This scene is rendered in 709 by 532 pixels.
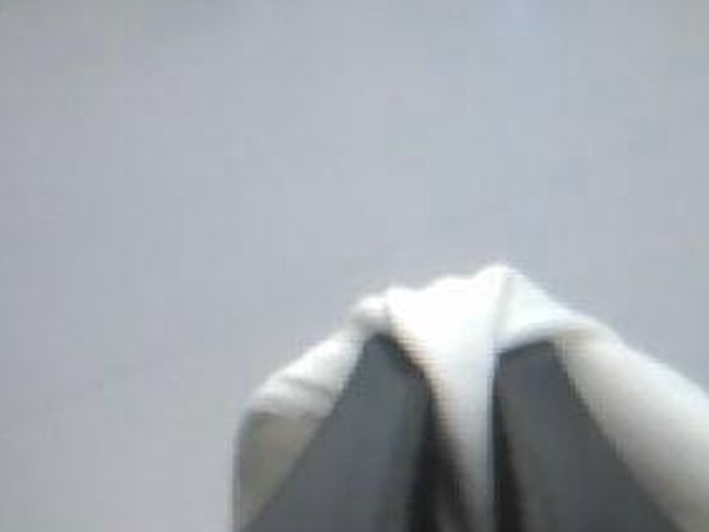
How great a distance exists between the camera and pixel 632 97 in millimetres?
3275

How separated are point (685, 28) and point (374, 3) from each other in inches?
44.78

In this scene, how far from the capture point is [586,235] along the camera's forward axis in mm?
2722

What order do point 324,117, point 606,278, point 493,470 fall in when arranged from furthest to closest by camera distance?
point 324,117 > point 606,278 > point 493,470

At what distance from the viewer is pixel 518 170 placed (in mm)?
3040

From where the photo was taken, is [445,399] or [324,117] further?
[324,117]

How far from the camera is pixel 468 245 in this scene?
2.787 meters

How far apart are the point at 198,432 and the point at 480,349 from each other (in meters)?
2.328

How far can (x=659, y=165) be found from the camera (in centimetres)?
293.4

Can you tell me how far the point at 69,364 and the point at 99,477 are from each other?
0.416 metres

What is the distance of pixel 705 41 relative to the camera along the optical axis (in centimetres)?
348.8

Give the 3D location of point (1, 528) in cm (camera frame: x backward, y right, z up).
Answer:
(-229.5, -59.9, -44.0)

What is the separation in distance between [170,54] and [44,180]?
32.36 inches

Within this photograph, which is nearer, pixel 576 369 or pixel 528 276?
pixel 576 369

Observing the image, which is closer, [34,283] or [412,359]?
[412,359]

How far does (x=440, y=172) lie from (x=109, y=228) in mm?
836

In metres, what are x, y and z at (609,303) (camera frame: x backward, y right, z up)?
(-2.490, 0.508, -0.077)

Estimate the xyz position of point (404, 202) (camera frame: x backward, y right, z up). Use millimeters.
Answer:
(-3011, 121, 151)

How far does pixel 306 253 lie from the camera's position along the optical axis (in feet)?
9.493

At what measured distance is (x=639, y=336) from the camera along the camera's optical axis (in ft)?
7.779

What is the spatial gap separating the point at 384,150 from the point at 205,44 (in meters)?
1.173

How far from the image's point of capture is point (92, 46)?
4366 mm

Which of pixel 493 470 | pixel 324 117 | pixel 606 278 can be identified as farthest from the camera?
pixel 324 117
